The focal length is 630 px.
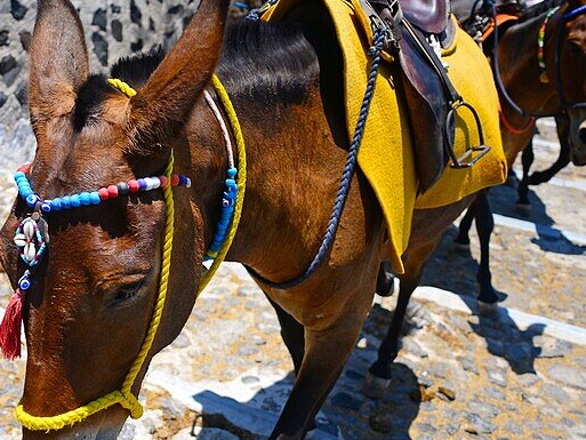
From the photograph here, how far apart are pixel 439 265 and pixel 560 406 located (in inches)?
76.8

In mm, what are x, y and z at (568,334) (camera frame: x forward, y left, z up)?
(4909, -1876, -819)

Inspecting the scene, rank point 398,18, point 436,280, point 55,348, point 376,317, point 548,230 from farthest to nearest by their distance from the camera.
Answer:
point 548,230
point 436,280
point 376,317
point 398,18
point 55,348

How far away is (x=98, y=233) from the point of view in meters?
1.33

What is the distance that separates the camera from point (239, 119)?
185cm

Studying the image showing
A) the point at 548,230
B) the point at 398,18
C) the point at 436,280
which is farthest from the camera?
the point at 548,230

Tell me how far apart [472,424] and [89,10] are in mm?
4860

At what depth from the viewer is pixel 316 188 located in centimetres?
208

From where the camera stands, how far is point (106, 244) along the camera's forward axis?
1.34m

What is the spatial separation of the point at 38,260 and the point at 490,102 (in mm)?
2762

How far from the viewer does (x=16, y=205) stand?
1.37 meters

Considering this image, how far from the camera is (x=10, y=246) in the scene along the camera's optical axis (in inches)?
51.5

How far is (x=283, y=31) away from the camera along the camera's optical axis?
85.2 inches

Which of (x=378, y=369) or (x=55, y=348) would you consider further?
(x=378, y=369)

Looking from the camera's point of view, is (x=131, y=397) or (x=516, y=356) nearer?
(x=131, y=397)

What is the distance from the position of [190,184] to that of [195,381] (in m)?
2.35

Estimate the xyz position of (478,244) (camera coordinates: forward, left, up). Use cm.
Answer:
(652, -170, -24)

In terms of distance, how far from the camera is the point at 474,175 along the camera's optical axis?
3222 millimetres

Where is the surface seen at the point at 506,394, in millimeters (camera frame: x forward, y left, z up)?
(4145, -1253, -1074)

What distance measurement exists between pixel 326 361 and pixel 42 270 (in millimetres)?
1369

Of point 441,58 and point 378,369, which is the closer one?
point 441,58

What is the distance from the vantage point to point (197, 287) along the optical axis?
1.67 metres

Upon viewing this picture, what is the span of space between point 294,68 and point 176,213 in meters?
0.78
